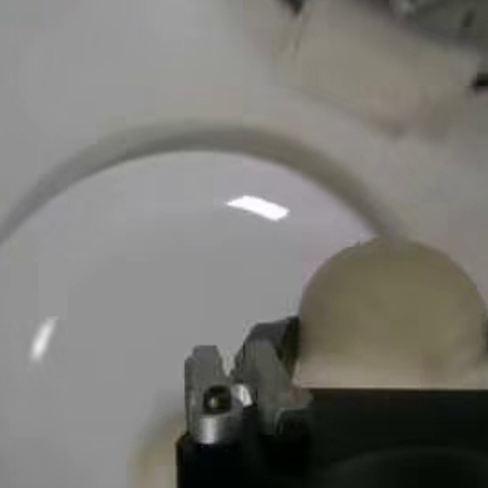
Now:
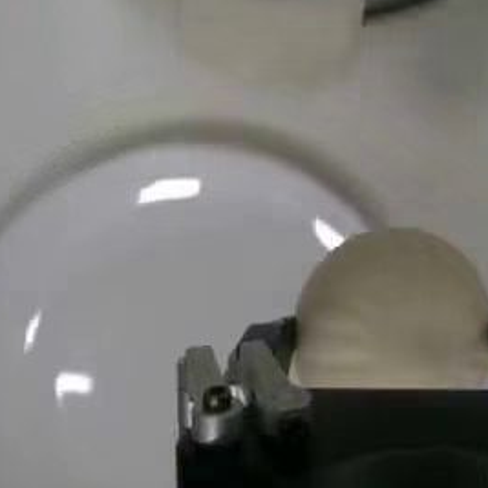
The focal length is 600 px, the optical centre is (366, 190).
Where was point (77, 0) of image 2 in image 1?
out of view
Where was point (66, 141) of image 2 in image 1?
[115, 127]
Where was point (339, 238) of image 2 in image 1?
hidden
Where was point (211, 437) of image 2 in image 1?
on the gripper
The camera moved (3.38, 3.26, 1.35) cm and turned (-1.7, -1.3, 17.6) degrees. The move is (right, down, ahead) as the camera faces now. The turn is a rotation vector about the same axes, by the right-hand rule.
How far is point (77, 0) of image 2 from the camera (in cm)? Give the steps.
In image 1: out of view, so can't triangulate
Estimated depth ≈ 43.1 cm
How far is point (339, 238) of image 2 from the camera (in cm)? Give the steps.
In image 1: hidden, so can't triangulate
Estimated depth ≈ 45.7 cm
